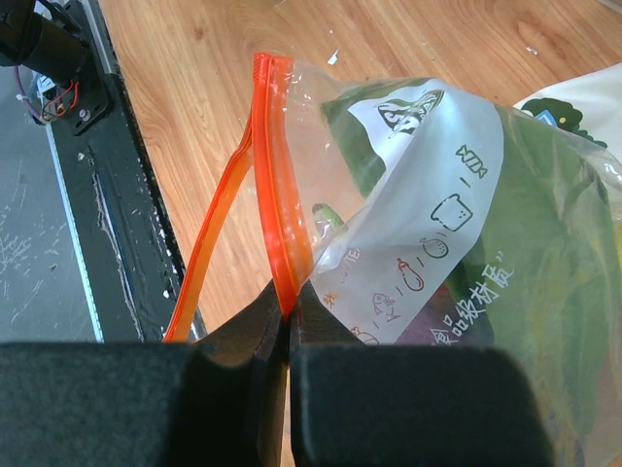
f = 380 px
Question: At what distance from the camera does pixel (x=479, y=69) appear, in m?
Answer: 0.291m.

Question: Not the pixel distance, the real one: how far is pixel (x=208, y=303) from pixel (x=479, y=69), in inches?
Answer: 12.2in.

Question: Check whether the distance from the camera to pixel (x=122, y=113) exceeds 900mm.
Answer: No.

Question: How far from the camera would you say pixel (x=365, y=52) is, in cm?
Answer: 33.3cm.

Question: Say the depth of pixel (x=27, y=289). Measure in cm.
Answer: 47.4cm.

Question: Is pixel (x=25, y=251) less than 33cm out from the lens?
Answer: No.

